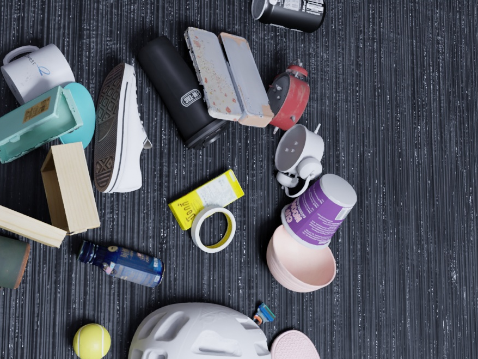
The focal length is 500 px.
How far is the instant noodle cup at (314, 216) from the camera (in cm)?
102.3
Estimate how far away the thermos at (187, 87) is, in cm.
97.3
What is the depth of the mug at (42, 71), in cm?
89.0
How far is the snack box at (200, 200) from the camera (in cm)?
100.9
